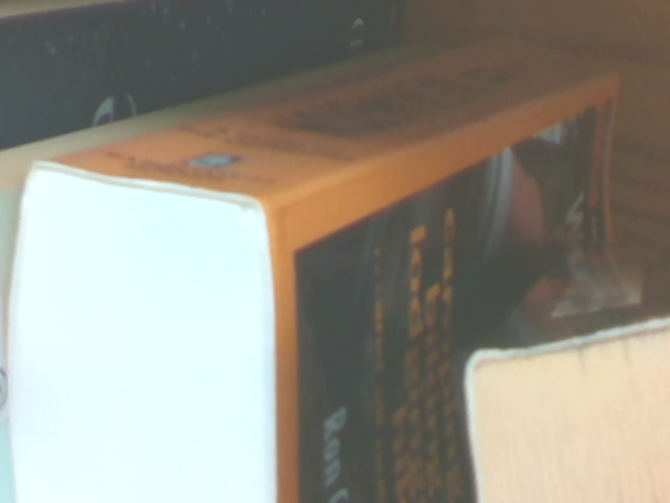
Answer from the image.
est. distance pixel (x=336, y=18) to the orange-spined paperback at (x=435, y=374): 170mm
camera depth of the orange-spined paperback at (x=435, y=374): 208mm
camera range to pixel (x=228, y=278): 150mm
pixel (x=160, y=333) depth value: 155mm
